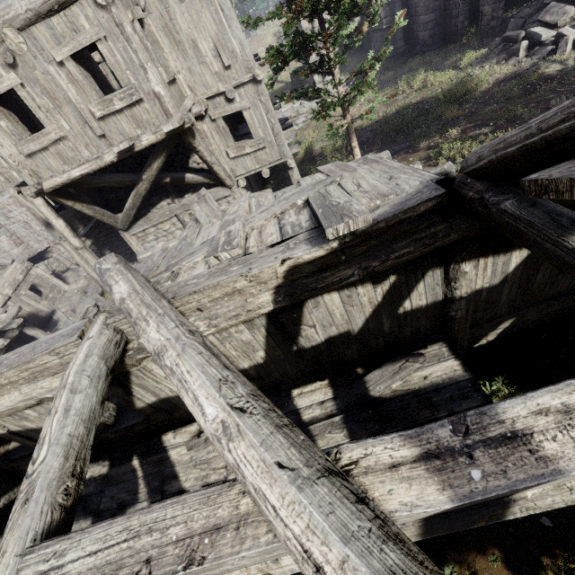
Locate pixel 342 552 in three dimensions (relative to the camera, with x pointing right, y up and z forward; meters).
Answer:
(0.23, -1.08, 1.18)

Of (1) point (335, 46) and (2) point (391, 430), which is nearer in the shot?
(2) point (391, 430)

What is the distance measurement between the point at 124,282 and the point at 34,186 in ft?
24.2

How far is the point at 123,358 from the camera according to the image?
380cm

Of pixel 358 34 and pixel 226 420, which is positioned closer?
pixel 226 420

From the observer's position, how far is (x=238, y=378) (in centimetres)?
204

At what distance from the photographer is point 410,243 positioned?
3436mm

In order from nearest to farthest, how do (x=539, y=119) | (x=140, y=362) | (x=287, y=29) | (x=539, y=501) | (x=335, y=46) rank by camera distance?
(x=539, y=501) < (x=539, y=119) < (x=140, y=362) < (x=287, y=29) < (x=335, y=46)

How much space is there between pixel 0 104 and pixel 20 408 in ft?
25.1

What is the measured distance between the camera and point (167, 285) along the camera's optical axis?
3713mm

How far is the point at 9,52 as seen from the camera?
6383 millimetres

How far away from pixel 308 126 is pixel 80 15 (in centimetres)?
1747

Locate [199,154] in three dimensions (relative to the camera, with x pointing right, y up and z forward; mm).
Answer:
(-2701, 4071, 8773)

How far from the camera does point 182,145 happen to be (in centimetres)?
990

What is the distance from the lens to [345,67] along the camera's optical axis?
25.6 metres

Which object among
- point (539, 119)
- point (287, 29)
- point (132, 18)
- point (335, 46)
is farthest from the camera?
point (335, 46)

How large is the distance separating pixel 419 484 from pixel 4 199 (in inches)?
1239

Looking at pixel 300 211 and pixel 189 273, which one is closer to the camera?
pixel 189 273

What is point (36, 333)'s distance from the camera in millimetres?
13953

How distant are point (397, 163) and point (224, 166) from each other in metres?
7.69

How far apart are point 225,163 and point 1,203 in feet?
76.4

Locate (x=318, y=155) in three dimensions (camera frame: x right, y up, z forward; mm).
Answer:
(1858, 7890, 17234)

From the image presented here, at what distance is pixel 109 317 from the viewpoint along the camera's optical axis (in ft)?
11.8
